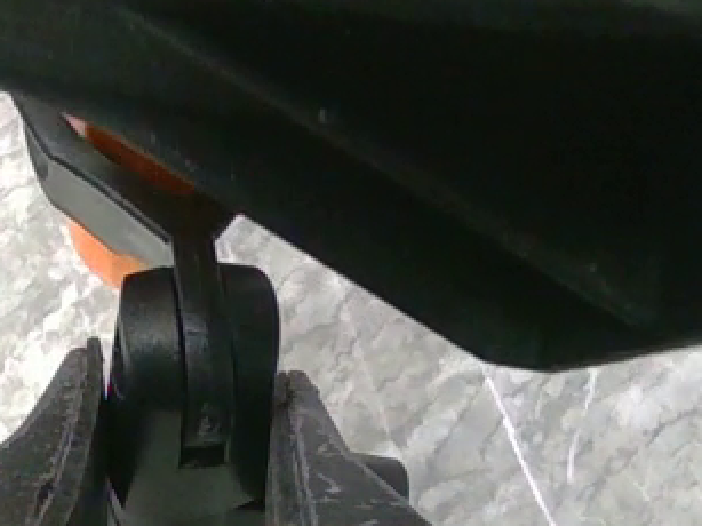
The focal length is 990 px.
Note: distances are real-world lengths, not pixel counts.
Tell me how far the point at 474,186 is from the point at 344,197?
1.8 cm

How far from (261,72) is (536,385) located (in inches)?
10.92

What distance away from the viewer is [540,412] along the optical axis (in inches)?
13.16

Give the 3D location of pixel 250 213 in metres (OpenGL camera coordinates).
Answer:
(-0.010, 0.005, -0.096)

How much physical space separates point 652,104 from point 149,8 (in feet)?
0.123

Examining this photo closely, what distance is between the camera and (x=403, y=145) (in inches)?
3.03

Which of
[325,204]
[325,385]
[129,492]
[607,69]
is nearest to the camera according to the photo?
[607,69]

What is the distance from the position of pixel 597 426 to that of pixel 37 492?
10.64 inches

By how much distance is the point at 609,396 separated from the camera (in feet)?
1.125

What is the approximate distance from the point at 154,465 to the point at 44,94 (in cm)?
5.1

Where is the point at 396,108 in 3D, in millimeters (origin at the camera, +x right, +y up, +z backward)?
(3, 12, -76)

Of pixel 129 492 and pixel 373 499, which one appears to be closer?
pixel 373 499

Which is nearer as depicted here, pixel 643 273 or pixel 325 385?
pixel 643 273

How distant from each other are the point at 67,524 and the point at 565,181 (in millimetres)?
53

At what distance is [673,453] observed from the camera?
1.103 feet

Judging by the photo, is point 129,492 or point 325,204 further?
point 129,492

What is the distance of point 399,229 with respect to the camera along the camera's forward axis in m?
0.094

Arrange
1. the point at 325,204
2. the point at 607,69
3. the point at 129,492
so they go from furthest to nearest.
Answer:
the point at 129,492, the point at 325,204, the point at 607,69

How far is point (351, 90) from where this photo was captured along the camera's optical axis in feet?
0.247

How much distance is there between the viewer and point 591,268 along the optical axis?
0.262 ft

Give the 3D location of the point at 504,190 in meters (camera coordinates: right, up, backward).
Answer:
(0.012, 0.006, -0.078)

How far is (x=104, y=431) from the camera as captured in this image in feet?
0.392

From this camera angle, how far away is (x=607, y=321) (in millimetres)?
89
